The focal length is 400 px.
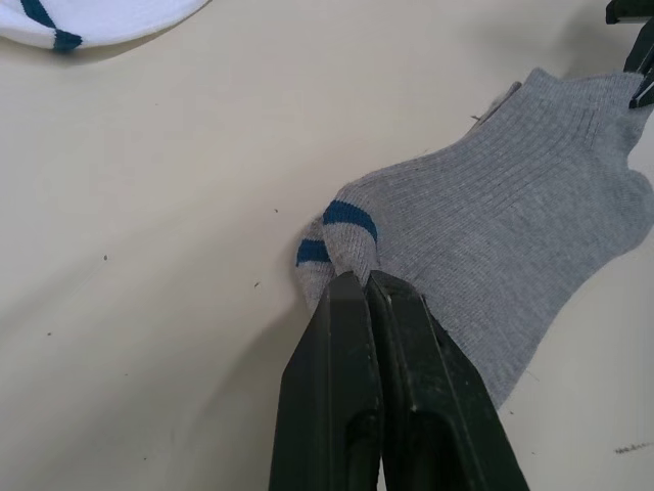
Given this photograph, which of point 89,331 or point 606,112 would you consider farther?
point 606,112

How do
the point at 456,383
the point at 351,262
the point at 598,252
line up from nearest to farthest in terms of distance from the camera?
the point at 456,383
the point at 351,262
the point at 598,252

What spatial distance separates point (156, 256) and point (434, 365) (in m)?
0.091

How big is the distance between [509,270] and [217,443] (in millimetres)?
102

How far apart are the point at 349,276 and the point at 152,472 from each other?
6.6 cm

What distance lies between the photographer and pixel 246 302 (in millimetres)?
119

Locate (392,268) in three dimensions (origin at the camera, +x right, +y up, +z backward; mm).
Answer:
(19, -7, -122)

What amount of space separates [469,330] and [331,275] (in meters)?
0.044

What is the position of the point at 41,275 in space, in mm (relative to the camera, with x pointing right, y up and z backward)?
(-80, -9, -112)

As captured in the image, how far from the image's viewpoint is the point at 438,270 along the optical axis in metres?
0.125

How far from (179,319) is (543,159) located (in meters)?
0.151

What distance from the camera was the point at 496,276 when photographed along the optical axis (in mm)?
131

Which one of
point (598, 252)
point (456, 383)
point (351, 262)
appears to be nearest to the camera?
point (456, 383)

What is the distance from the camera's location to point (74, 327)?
107mm

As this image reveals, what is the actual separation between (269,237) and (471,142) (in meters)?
0.092

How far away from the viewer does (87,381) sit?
10.1 centimetres

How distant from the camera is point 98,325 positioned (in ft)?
0.356

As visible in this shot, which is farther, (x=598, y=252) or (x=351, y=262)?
(x=598, y=252)

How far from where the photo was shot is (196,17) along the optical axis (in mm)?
190

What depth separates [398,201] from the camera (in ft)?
0.444

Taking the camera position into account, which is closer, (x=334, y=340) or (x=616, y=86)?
(x=334, y=340)

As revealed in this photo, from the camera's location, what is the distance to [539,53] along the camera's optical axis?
0.256m

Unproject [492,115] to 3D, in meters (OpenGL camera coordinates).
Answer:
(0.071, 0.056, -0.176)
